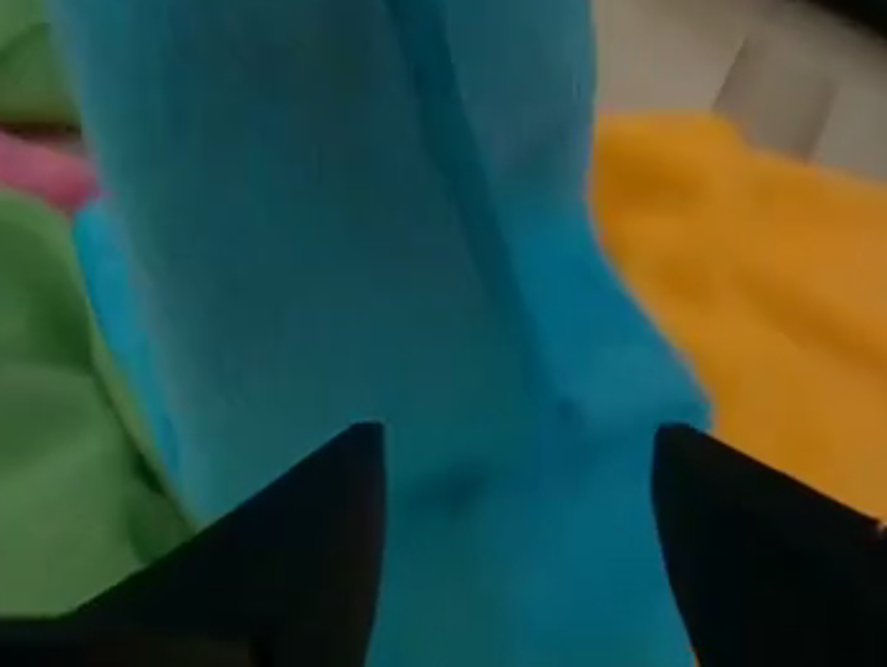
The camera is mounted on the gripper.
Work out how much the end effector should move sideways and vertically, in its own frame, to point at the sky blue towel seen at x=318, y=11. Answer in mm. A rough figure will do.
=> 28 millimetres to the left, 57 millimetres up
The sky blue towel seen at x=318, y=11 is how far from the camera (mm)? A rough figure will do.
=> about 103 millimetres
